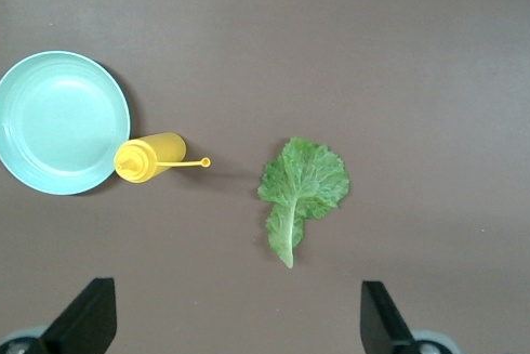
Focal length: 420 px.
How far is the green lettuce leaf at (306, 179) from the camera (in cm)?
58.6
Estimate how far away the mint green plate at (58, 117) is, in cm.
59.4
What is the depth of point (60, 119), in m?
0.59
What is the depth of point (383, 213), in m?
0.60
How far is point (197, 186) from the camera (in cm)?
60.1
